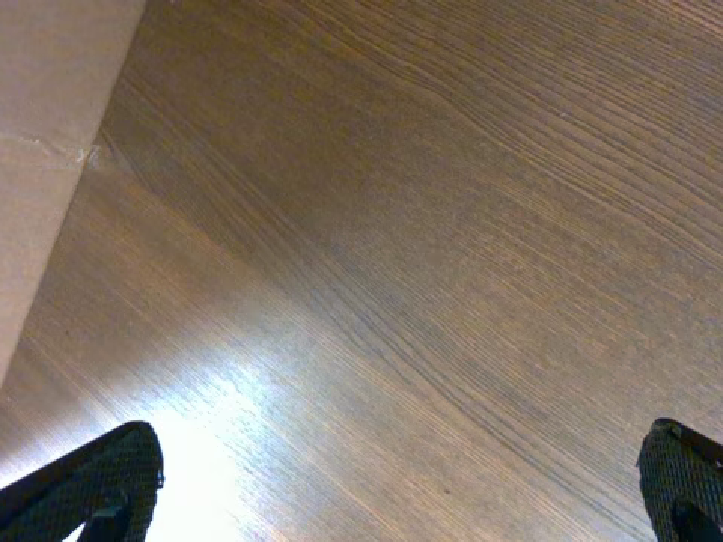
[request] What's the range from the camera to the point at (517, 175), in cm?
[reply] Somewhere near 30.4 cm.
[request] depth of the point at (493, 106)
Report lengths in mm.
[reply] 307 mm, roughly.
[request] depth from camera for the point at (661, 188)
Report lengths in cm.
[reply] Depth: 26.9 cm.
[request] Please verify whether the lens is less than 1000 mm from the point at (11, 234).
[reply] yes
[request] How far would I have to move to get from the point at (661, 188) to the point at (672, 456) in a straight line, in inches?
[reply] Straight line: 9.4 in.
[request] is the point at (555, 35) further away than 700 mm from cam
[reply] no
